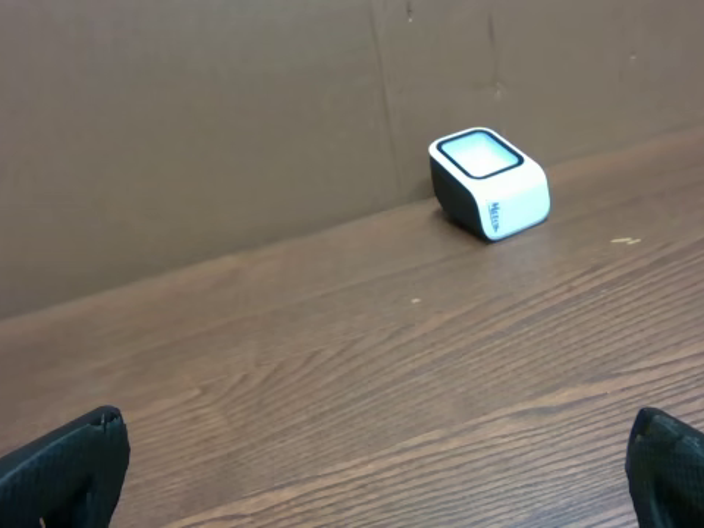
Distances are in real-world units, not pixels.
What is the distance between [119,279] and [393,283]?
1.229 feet

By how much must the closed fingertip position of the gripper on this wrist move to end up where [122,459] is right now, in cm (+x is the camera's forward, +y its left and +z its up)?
(0.1, 4.8, -0.5)

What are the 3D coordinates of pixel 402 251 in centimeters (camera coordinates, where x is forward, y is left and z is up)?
(53.0, -5.7, 1.4)

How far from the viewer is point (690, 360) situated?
308 mm

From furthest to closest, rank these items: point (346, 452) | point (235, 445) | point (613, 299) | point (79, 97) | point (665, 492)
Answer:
point (79, 97) → point (613, 299) → point (235, 445) → point (346, 452) → point (665, 492)

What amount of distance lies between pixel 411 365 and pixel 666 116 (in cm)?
57.5

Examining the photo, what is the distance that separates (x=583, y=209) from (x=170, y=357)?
459 mm

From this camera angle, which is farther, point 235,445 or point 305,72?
point 305,72

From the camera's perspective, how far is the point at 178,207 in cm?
60.0

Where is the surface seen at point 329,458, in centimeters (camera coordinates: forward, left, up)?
(30.8, 1.5, -12.6)

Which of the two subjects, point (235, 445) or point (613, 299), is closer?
point (235, 445)

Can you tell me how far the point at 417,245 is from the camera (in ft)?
1.748

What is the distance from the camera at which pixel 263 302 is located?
501mm

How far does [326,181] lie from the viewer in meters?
0.616

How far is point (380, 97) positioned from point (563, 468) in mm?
459

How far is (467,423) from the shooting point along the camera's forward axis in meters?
0.307

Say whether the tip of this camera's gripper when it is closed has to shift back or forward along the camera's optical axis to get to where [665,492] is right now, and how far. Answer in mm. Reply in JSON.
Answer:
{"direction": "back", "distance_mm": 21}

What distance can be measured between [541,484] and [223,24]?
526 mm

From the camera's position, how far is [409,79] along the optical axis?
579 millimetres

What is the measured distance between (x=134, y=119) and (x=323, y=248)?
0.854ft

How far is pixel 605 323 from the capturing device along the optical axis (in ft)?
1.173

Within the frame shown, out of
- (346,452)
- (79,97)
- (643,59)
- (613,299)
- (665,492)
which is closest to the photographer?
(665,492)

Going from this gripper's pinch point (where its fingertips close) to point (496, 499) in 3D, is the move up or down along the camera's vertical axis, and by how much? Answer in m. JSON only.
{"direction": "down", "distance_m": 0.095}

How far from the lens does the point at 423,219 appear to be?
1.943 feet

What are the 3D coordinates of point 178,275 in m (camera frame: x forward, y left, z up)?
(0.610, 0.219, -0.014)

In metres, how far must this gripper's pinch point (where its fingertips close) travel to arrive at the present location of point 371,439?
0.233

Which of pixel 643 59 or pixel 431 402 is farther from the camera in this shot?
pixel 643 59
